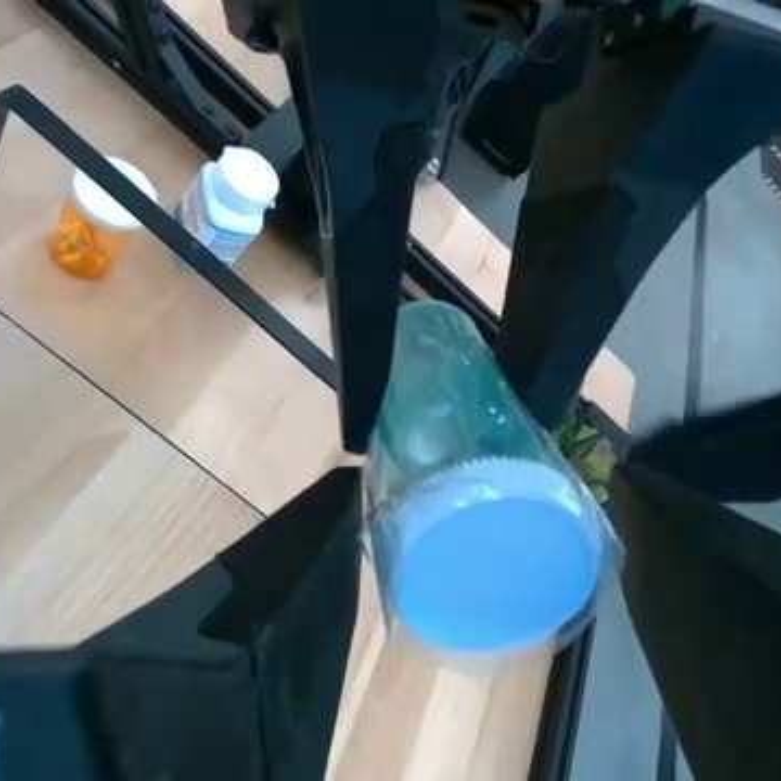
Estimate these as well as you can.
Prompt: Horizontally in the photo, is the path from the white bottle cap near x=241, y=172 to the light blue cap near x=497, y=539 to the right or to the left?
Response: right

Prompt: Toward the light blue cap near x=497, y=539, does the white bottle cap near x=241, y=172 need to move up or down in the image?
Response: down

Prompt: versus the white bottle cap near x=241, y=172, is the light blue cap near x=497, y=539 farther or closer in camera depth?
Response: closer

